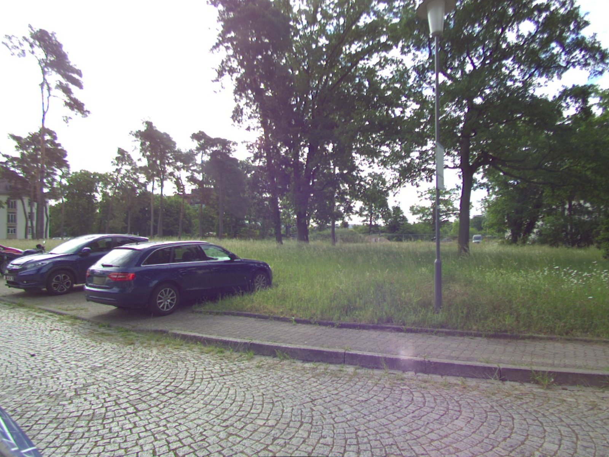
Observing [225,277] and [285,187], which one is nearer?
[225,277]

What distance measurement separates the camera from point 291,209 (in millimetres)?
35956

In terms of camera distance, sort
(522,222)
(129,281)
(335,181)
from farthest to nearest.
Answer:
(522,222) > (335,181) > (129,281)

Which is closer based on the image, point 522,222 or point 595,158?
point 595,158

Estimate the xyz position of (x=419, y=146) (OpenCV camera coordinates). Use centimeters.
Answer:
(574, -400, 1904)

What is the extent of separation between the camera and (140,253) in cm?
727

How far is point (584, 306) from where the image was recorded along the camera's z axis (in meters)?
6.02

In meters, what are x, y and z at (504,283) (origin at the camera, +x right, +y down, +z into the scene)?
(3.66, 0.99, 7.04)

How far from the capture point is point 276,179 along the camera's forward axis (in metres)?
30.7

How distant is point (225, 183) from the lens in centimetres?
7326

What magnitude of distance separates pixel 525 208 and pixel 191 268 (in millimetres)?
43265

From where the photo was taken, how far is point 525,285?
683cm

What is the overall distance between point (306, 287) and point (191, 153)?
64857mm

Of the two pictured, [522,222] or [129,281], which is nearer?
[129,281]

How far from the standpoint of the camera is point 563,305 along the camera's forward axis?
246 inches

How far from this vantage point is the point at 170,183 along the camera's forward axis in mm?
68615

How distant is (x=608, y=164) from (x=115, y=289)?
67.7 feet

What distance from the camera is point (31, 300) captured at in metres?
9.39

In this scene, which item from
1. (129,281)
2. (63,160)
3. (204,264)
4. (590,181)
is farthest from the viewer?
(63,160)

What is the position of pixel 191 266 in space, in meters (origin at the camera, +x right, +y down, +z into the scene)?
(-2.40, 0.77, 8.01)

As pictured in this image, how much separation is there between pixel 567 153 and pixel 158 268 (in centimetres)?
2055

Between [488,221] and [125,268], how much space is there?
151 ft

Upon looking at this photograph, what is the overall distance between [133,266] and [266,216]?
2179 centimetres
